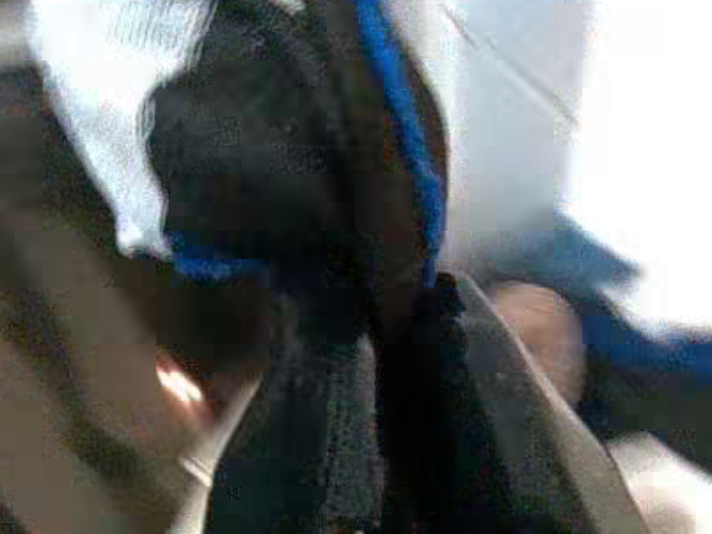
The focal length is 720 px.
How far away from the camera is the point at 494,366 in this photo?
2.71 inches

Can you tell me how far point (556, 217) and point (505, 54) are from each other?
73mm

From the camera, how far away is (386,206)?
7.4 centimetres

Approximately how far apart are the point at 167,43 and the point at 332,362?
5.0 cm

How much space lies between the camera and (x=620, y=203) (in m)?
0.292

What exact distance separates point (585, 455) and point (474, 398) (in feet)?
0.035

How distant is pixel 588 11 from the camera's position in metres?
0.232

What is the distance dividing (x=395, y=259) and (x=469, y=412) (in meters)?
0.018

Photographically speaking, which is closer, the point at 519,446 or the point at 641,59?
the point at 519,446

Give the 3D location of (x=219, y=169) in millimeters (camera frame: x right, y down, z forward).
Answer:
(-17, -12, 87)

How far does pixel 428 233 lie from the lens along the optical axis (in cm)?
7.6

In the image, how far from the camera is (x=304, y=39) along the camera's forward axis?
0.074 m

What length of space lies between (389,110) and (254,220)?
0.076 ft

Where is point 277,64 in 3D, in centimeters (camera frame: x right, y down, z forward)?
(-0.9, -2.2, 7.7)

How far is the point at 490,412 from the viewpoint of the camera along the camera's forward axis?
0.214ft

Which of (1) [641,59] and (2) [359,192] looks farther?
(1) [641,59]

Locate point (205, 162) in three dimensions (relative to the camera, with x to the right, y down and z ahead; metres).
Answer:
(-0.019, -0.013, 0.089)

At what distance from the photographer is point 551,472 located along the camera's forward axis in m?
0.062

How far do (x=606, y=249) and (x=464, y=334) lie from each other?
0.255m

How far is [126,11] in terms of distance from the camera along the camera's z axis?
0.096 metres
